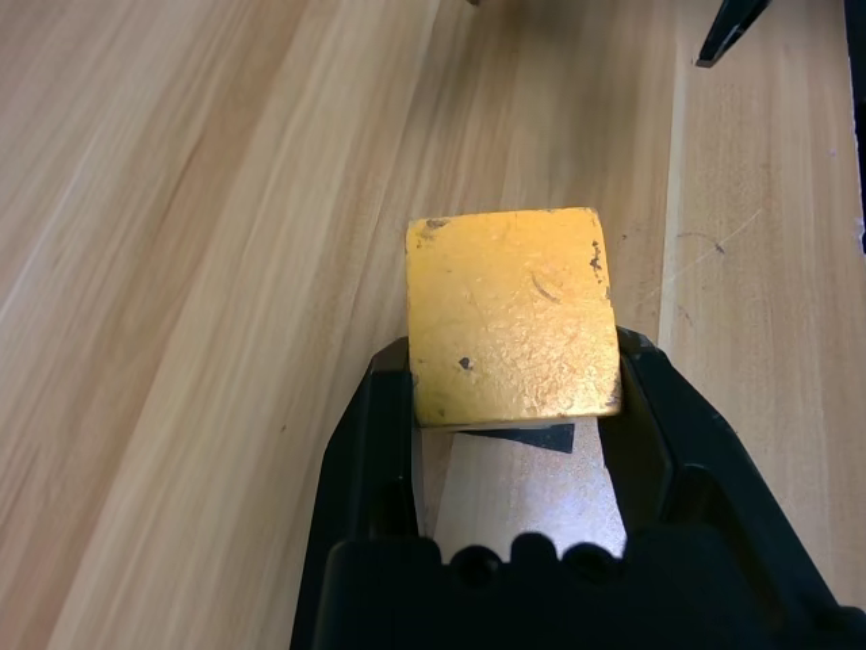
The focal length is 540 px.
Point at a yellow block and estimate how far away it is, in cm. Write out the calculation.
Pixel: (512, 331)
Endpoints: (409, 325), (612, 312)
Size in the image = √((612 - 409)² + (325 - 312)²) = 203 px
Real size ≈ 4.3 cm
Depth = focal length · real size / size in the image = 540 · 4.3 / 203 = 11.4 cm
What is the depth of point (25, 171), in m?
0.28
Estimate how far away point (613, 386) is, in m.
0.10
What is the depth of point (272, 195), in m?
0.27
